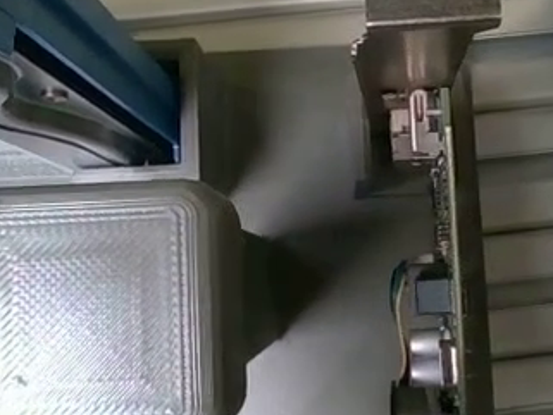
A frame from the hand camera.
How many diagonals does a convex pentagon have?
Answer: A convex pentagon has five diagonals.
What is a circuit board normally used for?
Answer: Connecting electronic components
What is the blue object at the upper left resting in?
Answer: The blue object is resting in a grey holder.
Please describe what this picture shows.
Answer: The picture shows a grey surface with a textured tray and a blue object in a holder on the left, and a circuit board with a metal bracket seen edge-on at the right.
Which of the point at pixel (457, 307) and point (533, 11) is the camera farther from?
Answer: point (533, 11)
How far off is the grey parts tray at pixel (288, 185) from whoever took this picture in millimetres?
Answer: 215 mm
